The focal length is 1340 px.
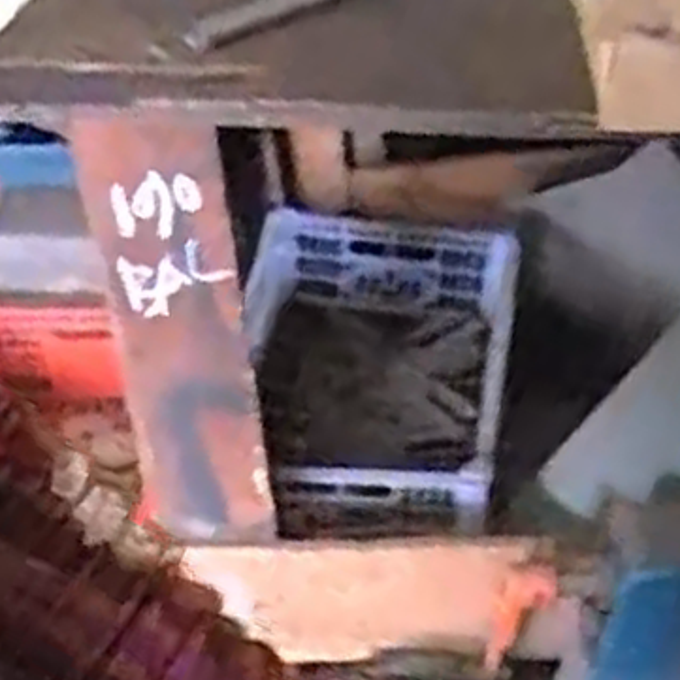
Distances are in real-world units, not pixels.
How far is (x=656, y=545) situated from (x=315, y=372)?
655 mm

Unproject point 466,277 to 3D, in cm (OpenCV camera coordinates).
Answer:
(16.5, -8.1, 174.5)

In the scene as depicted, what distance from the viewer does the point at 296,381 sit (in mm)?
1725

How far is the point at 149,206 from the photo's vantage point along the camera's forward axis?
1.12m

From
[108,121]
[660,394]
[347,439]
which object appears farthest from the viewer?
[347,439]

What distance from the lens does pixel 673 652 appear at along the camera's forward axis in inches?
46.59

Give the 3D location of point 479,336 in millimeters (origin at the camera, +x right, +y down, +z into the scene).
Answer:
(181, -5, 1730)

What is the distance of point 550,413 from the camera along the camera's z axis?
1.58 metres

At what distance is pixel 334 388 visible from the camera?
5.587ft

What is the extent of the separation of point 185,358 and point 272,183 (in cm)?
76.3

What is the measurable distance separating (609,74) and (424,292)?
829mm

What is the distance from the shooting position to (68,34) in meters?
1.14

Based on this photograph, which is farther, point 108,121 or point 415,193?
point 415,193

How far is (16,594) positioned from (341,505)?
1.11 metres

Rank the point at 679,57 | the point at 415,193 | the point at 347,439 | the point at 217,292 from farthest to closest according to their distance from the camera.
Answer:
the point at 415,193, the point at 347,439, the point at 217,292, the point at 679,57

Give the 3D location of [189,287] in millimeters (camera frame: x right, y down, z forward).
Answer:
(-129, -45, 1159)

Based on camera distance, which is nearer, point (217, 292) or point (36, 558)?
point (36, 558)

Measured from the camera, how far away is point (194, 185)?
1.10 m

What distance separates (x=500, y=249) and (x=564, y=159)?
0.707ft

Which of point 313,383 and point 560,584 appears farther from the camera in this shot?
point 313,383

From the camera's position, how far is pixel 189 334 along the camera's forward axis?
3.914 ft

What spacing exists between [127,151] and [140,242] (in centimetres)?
11.7

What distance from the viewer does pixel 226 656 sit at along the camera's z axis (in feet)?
1.15
